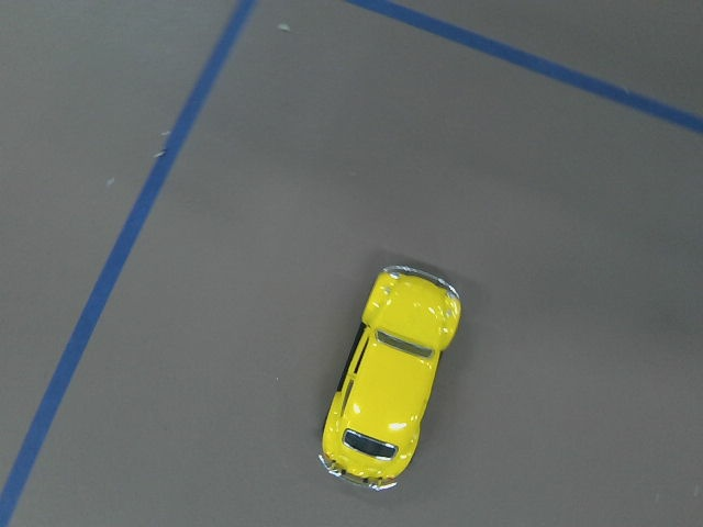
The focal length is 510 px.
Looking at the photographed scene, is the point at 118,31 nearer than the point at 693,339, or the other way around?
the point at 693,339

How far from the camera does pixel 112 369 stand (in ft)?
0.904

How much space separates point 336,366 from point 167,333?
0.094 metres

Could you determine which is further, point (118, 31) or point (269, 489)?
point (118, 31)

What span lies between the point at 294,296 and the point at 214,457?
0.310ft

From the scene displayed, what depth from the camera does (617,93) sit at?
1.000ft

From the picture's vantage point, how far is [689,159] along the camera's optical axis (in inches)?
11.82

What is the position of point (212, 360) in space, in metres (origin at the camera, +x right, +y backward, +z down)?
(-0.076, -0.277, 0.052)

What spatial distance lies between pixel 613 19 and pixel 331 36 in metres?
0.174

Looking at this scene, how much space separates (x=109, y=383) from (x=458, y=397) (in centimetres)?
18.9

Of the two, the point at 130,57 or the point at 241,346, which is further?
the point at 130,57

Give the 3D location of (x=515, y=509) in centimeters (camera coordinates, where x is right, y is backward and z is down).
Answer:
(8.7, -26.9, 12.9)

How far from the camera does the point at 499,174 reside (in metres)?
0.296

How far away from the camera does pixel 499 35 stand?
1.016 ft

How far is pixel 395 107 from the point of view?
302 millimetres

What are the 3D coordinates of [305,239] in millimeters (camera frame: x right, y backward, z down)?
(-26, -288, -15)

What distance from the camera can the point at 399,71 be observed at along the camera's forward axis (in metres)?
0.305

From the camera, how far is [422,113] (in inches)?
11.87

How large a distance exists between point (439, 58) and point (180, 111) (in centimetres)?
15.7

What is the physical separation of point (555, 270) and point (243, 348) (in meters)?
0.180

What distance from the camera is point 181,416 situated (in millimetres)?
273
